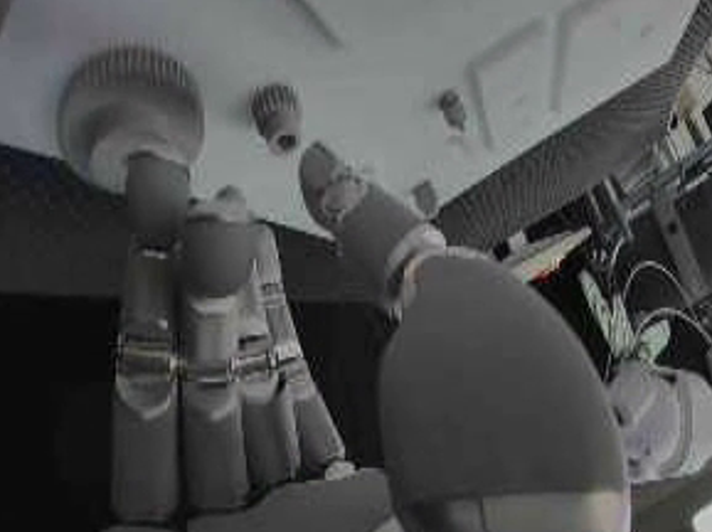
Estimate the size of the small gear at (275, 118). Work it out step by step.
Real size: about 2.7 cm
Opposite edges: (275, 82), (275, 153)
Apparent size = 153 - 82 = 71 px
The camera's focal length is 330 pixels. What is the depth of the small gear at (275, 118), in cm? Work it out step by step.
Distance from the camera = focal length * real size / apparent size = 330 * 2.7 / 71 = 12.5 cm
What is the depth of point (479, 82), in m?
0.173
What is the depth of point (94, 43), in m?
0.080
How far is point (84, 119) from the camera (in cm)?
9.1
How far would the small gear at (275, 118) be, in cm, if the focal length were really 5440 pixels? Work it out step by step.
Distance from the camera = focal length * real size / apparent size = 5440 * 2.7 / 71 = 206.9 cm
